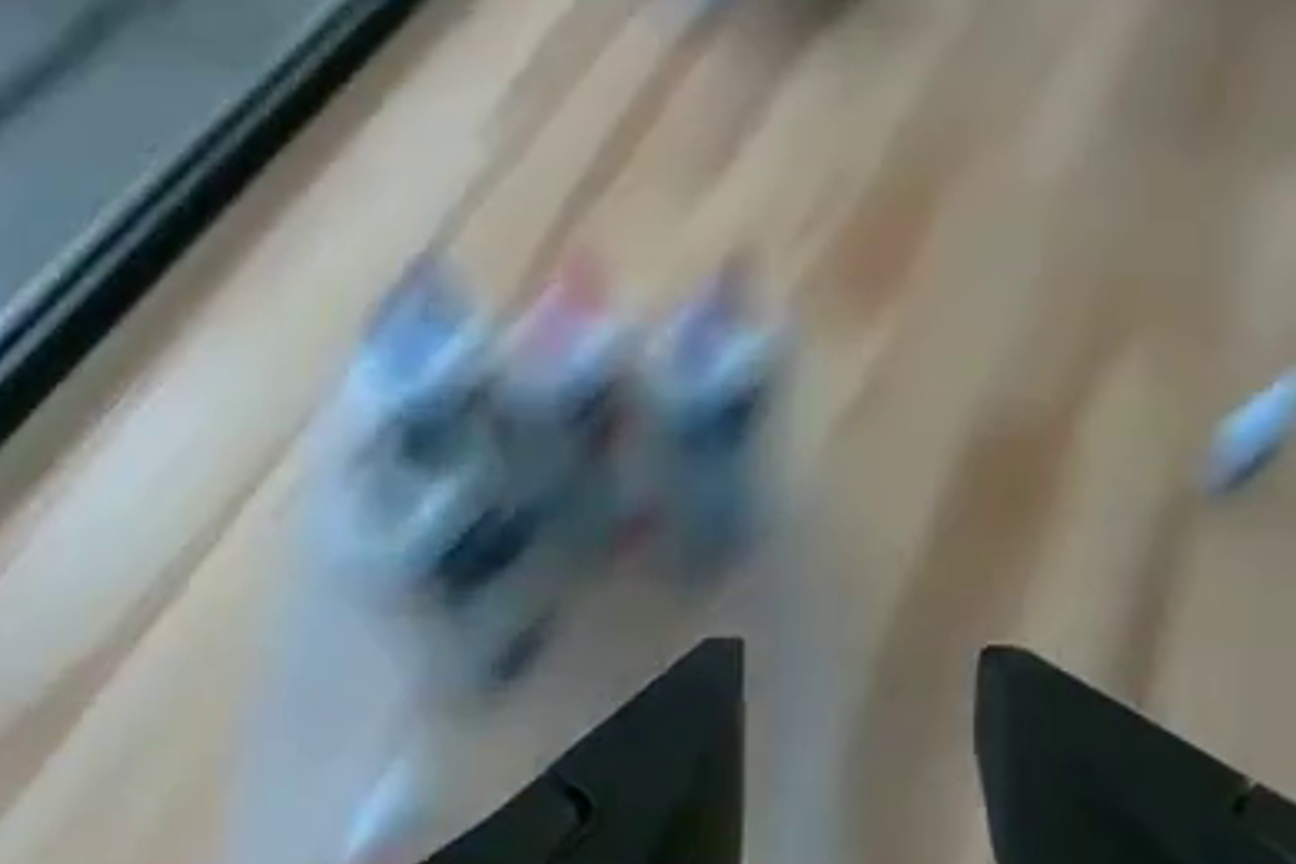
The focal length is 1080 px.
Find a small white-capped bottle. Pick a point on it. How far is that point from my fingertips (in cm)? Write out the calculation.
Where the fingertips would meet: at (881, 702), depth ≈ 11.0 cm
Small white-capped bottle: at (719, 350), depth ≈ 30.0 cm
Forward = object depth - fingertip depth = 30.0 - 11.0 = 19.0 cm
Right of the fingertips ≈ -2.7 cm
Down from the fingertips ≈ -6.4 cm
Straight-line distance = sqrt(forward^2 + right^2 + down^2) = sqrt(19.0^2 + (-2.7)^2 + (-6.4)^2) = 20.2 cm
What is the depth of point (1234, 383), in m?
0.427
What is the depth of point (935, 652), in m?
0.360
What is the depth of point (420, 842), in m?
0.319
